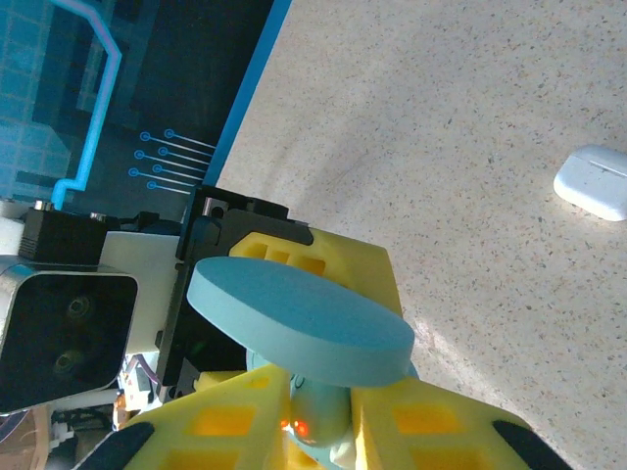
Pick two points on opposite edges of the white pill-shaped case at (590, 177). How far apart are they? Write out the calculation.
True size ≈ 5.1 cm
Edges: (590, 145), (590, 212)
Size in pixels = 212 - 145 = 67 px
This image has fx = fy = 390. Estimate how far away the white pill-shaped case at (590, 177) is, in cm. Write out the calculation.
Depth = focal length × true size / size in pixels = 390 × 5.1 / 67 = 29.7 cm
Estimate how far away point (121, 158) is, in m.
0.694
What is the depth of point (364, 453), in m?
0.070
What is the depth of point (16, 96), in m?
0.568
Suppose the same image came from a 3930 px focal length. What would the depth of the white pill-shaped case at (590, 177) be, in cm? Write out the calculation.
Depth = focal length × true size / size in pixels = 3930 × 5.1 / 67 = 299.1 cm
